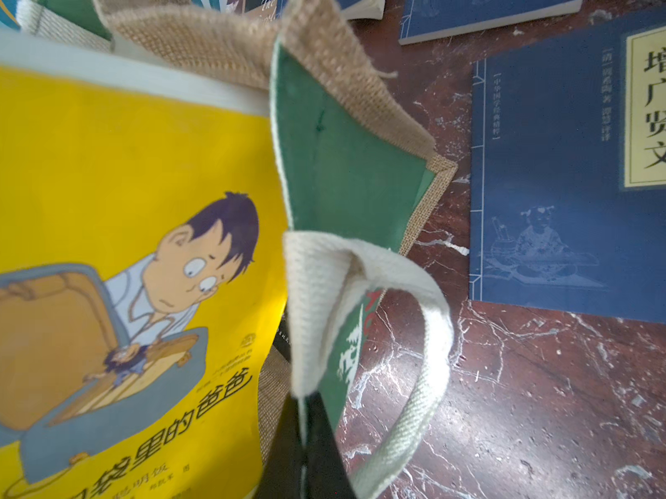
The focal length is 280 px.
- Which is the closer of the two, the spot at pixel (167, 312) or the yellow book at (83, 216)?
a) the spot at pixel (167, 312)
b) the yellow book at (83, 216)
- b
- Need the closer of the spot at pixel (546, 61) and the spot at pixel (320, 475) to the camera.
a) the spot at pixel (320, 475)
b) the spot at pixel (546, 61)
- a
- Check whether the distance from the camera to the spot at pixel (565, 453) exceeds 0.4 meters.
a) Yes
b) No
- b
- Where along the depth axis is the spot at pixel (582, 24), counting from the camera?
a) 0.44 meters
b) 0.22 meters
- b
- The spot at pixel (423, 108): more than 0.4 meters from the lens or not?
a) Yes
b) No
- b
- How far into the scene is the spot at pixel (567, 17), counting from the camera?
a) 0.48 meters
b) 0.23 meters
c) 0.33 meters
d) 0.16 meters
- b
